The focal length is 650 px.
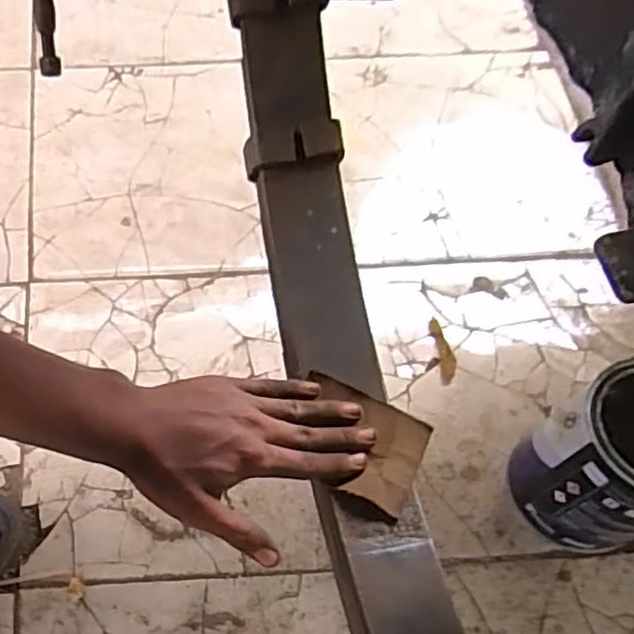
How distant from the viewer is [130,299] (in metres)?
0.82

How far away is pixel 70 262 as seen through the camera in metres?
0.85

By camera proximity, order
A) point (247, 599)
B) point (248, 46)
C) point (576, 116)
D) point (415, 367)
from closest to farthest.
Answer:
point (248, 46)
point (247, 599)
point (415, 367)
point (576, 116)

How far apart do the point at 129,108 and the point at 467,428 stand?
0.65m

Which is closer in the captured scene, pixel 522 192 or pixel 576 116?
pixel 522 192

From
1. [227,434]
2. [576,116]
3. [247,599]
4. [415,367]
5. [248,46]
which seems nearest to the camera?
[227,434]

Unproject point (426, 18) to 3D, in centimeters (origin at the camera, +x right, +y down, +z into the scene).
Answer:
(14.5, -43.7, 121.3)

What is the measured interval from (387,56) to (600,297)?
0.49 m

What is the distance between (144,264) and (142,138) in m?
0.21

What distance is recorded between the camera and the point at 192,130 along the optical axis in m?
1.00

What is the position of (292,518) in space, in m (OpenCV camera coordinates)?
(-0.027, 0.222, 0.702)

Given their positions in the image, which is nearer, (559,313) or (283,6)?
(283,6)

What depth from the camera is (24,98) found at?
96.8cm

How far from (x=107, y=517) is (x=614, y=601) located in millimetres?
533

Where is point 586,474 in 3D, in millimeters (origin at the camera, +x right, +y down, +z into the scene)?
(240, 151, 649)

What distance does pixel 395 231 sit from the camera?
3.126 ft

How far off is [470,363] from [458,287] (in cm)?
11.0

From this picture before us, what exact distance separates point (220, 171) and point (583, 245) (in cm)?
48.4

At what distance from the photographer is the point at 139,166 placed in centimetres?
94.3

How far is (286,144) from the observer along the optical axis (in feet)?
1.82

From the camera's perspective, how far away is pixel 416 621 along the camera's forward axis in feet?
1.38

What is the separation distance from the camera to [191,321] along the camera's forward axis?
0.82m

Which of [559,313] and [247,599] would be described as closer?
[247,599]
